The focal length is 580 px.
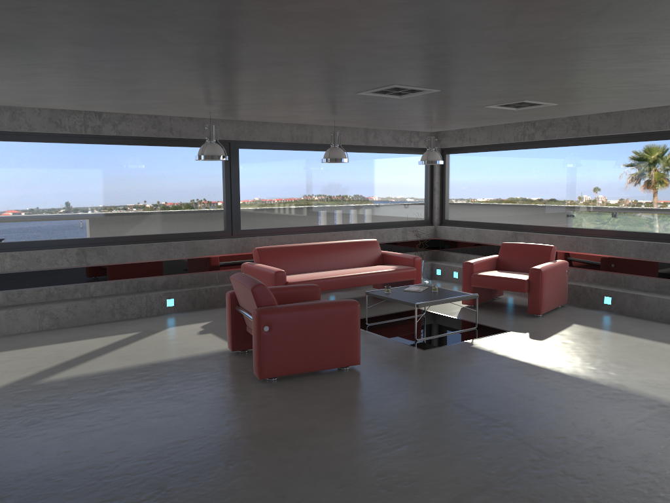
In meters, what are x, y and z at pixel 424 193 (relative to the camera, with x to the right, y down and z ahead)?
(1.75, -1.13, 11.29)

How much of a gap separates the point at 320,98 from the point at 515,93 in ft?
6.29

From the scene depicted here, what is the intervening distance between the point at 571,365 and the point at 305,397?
2.69 meters

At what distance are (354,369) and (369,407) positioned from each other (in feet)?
3.18

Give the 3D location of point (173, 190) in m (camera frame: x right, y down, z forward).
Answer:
(-2.37, -0.89, 8.49)

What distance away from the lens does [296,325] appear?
5.29 metres

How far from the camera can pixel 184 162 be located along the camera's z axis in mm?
8552

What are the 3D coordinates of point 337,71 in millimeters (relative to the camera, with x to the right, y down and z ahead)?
(18, -1387, 4481)

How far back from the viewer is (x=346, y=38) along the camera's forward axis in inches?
136

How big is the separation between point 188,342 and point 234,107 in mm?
2706

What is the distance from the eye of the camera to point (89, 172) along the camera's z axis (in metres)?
7.82

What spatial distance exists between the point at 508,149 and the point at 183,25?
25.5 feet

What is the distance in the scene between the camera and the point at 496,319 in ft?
25.0

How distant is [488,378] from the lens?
5.31 m

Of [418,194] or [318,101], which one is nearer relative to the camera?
[318,101]

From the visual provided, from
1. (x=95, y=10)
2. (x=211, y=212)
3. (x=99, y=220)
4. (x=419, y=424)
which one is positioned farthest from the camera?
(x=211, y=212)

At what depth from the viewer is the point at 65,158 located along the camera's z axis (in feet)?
25.0

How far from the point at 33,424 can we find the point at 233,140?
5.46 m

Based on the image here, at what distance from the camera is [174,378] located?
539 cm

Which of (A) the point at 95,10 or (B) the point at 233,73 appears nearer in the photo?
(A) the point at 95,10

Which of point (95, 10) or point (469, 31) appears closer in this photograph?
point (95, 10)

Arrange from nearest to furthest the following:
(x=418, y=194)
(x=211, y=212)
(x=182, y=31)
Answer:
(x=182, y=31) < (x=211, y=212) < (x=418, y=194)

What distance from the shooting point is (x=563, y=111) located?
23.0ft
